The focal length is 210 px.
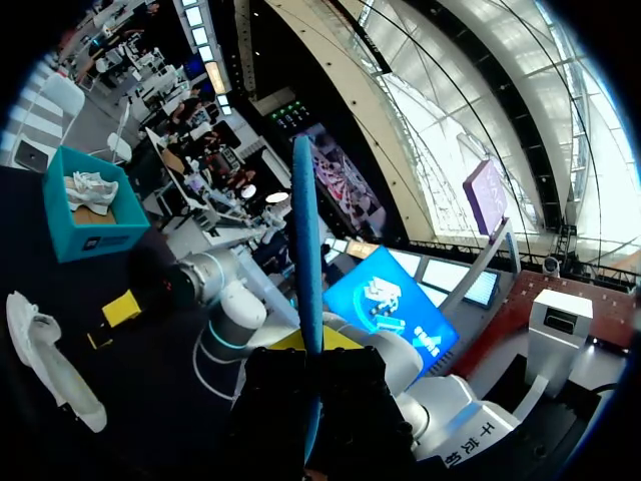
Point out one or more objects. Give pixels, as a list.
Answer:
- insole [307,262]

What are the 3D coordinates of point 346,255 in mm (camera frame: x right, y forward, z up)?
(799, 6223, -288)

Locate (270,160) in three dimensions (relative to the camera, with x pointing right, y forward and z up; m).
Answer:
(-1.431, 5.866, 2.517)

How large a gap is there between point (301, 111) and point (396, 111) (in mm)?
2741

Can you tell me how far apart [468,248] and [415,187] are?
2.249 meters

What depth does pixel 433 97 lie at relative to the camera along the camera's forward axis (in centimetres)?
322.5

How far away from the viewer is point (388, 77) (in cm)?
369.0

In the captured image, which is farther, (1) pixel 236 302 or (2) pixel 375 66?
(2) pixel 375 66

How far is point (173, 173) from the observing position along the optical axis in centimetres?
164.3

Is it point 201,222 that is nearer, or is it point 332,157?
point 201,222

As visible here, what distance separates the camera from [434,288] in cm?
306.6

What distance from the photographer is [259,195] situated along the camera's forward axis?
580.2 cm

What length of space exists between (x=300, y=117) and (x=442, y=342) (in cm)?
627.8

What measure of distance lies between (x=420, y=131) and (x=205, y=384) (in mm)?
5586

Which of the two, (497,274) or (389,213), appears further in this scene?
(389,213)

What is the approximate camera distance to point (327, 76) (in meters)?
4.307

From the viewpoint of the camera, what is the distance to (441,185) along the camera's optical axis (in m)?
4.426

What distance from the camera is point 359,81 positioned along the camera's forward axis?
410.7cm
